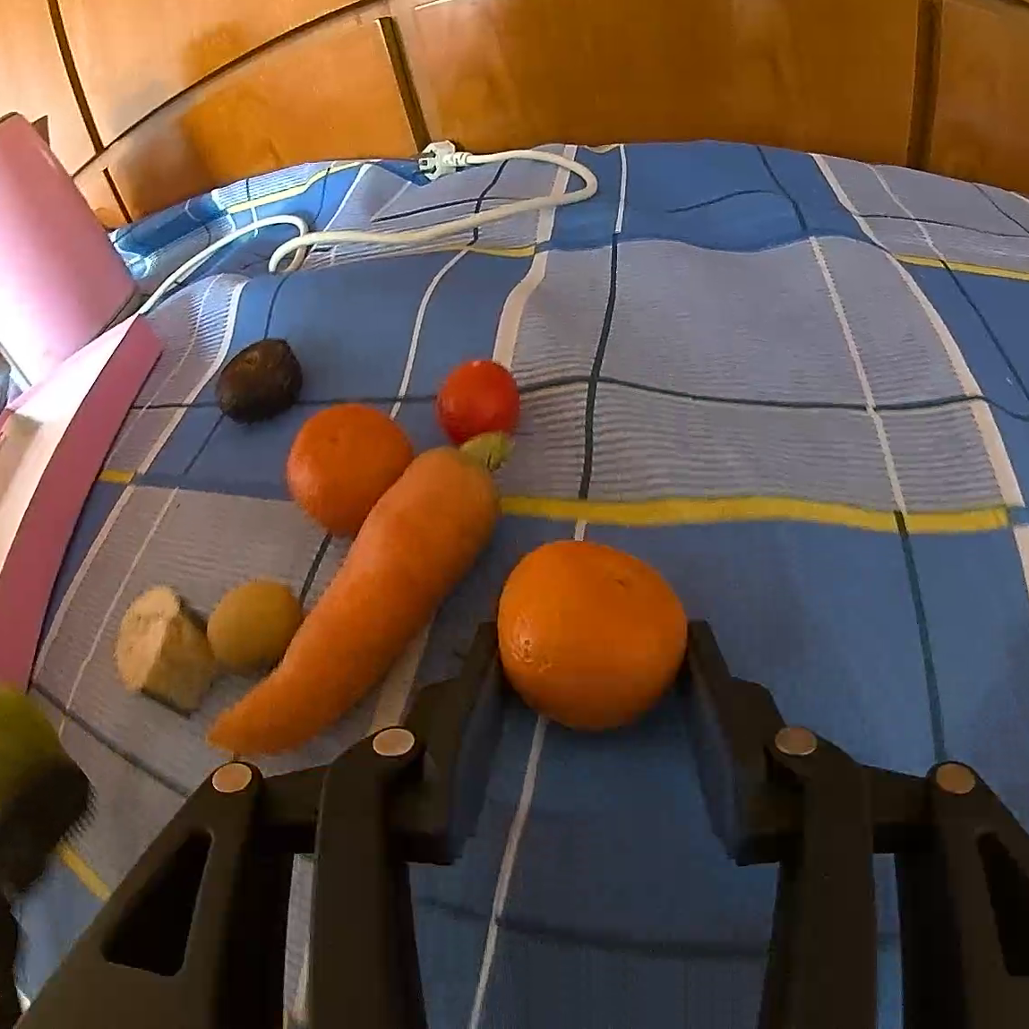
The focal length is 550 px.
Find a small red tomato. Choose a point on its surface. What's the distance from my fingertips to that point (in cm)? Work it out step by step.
Where the fingertips would meet: pixel (596, 642), depth ≈ 12.9 cm
Small red tomato: pixel (476, 400), depth ≈ 16.5 cm
Forward = object depth - fingertip depth = 16.5 - 12.9 = 3.6 cm
Right of the fingertips ≈ -3.6 cm
Down from the fingertips ≈ -6.4 cm
Total distance = sqrt(forward^2 + right^2 + down^2) = sqrt(3.6^2 + (-3.6)^2 + (-6.4)^2) = 8.2 cm
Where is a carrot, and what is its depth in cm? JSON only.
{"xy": [426, 529], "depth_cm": 12.8}
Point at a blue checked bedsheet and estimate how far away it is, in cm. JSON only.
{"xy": [969, 476], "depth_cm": 14.3}
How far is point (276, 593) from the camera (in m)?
0.127
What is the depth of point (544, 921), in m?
0.086
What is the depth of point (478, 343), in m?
0.206
